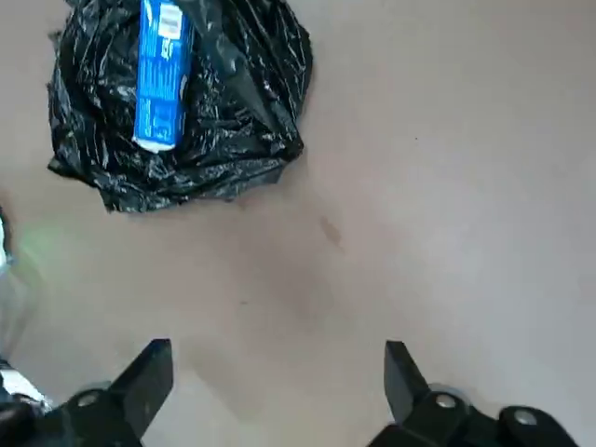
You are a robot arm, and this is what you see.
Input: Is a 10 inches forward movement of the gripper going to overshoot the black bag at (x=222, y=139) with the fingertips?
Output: no
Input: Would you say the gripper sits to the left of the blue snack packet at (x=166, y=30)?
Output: no
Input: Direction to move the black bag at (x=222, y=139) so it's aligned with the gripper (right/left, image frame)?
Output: right
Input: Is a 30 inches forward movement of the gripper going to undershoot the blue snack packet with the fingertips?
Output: no
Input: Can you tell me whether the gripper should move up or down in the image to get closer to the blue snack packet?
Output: up
